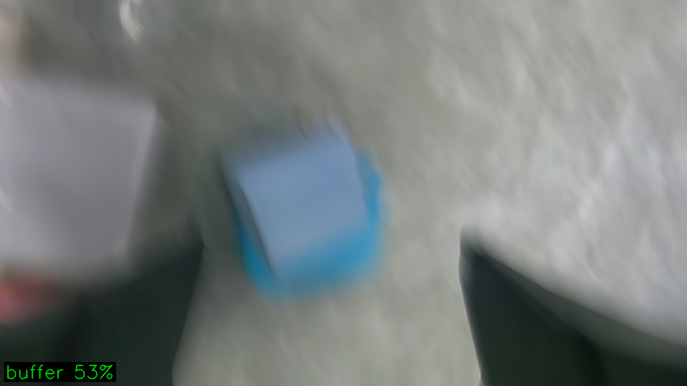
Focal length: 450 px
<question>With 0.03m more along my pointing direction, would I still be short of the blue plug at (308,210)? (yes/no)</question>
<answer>no</answer>
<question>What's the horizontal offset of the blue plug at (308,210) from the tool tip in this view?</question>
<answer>left: 0.009m</answer>
